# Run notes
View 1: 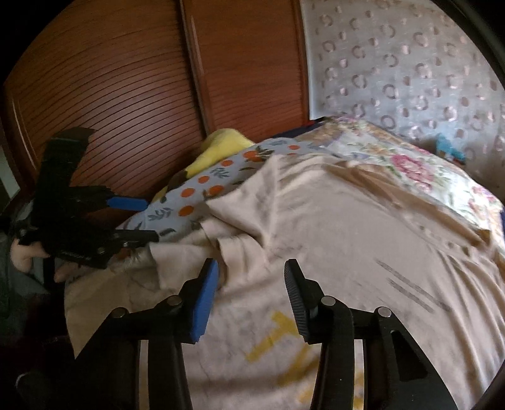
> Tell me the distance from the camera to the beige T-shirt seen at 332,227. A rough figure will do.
I'd say 0.21 m.
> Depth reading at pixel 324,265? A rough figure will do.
That's 0.18 m.
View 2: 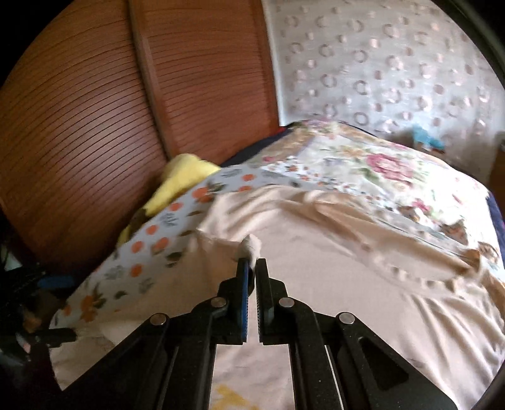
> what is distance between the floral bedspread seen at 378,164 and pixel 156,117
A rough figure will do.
They're about 0.98 m apart.
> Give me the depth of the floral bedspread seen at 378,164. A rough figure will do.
0.77 m, roughly.
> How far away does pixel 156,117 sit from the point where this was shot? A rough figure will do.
Roughly 0.59 m from the viewpoint.
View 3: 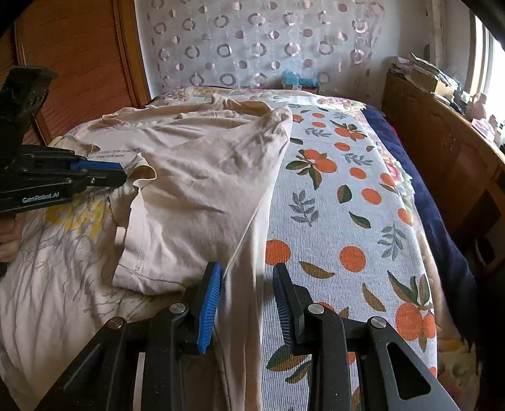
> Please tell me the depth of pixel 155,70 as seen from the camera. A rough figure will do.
Maybe 1.73 m.
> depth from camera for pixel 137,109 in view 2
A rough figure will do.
It's roughly 0.53 m from the lens.
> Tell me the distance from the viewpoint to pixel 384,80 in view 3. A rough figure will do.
Around 1.47 m.
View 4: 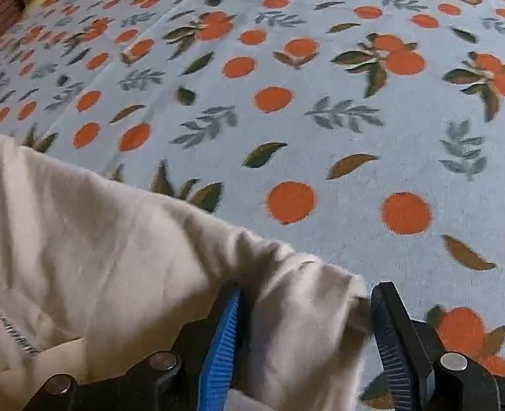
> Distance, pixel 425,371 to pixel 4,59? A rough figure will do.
Looks like 0.36 m.
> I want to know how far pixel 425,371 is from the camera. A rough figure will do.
Close to 0.07 m.
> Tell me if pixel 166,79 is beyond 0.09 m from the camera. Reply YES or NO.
YES
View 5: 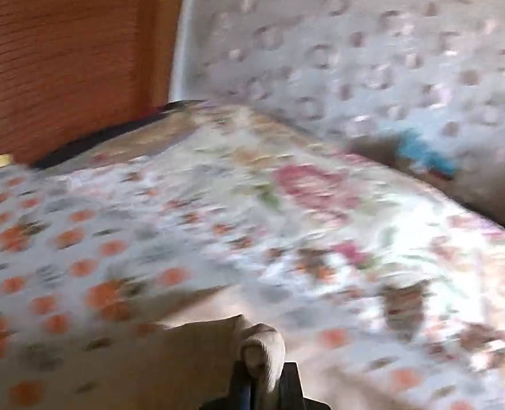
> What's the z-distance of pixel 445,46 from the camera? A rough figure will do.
Depth: 1.47 m.
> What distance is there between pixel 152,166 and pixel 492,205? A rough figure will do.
Best guess: 1.71 m.
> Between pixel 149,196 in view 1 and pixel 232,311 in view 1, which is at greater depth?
Pixel 149,196 in view 1 is deeper.
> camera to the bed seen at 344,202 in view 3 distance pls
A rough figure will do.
Depth: 0.16 m.
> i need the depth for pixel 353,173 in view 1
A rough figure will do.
It's 0.26 m away.
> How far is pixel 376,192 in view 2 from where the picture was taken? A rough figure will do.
It's roughly 0.63 m from the lens.
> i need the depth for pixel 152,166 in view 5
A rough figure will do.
About 1.02 m from the camera.
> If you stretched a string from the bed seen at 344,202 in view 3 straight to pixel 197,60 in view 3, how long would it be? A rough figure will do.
My estimate is 2.11 m.
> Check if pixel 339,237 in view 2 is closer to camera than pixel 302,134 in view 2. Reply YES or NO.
YES
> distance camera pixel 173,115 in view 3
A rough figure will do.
0.31 m or so.
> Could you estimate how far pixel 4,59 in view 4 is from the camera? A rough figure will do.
The camera is 0.26 m from pixel 4,59 in view 4.
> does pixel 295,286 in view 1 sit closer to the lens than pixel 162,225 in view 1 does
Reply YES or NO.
YES
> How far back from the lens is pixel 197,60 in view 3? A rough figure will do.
1.64 m or so.
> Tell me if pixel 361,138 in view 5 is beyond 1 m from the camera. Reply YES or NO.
YES
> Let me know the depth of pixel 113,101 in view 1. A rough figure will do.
About 0.44 m from the camera.
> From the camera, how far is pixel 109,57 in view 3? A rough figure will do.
The depth is 0.78 m.
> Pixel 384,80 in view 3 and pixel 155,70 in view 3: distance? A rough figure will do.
That's roughly 2.25 m.
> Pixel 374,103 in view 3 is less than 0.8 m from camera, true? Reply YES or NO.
NO
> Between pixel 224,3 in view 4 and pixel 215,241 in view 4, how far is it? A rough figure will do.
roughly 0.17 m
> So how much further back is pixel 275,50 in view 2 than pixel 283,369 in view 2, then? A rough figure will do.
It's 1.35 m farther away.
